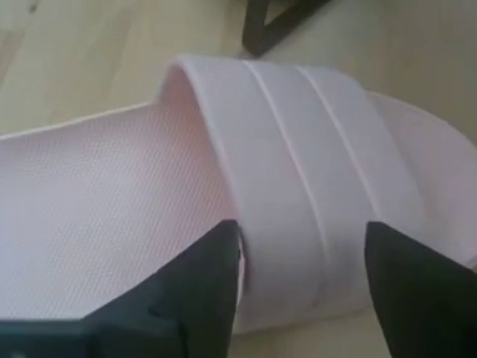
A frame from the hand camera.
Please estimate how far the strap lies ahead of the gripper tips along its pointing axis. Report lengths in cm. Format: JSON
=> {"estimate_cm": 1.7}
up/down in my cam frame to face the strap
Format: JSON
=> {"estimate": "up"}
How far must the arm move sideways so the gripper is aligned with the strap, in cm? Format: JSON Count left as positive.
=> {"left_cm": -0.2}
